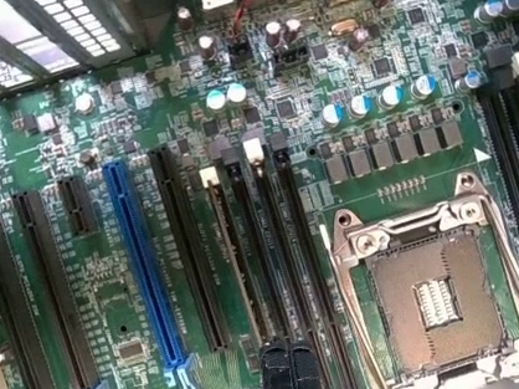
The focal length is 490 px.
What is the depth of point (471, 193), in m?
0.213
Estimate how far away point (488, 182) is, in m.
0.214
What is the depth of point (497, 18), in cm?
21.2
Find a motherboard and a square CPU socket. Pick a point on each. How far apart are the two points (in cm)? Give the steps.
Motherboard: pixel (127, 317), depth ≈ 21.6 cm
Square CPU socket: pixel (436, 305), depth ≈ 21.4 cm
Offset in the image plane ≈ 13.6 cm
Depth offset = 21.6 − 21.4 = 0.2 cm
Straight-line distance = √(offset in the image plane² + depth offset²) = √(13.6² + 0.2²) = 13.6 cm
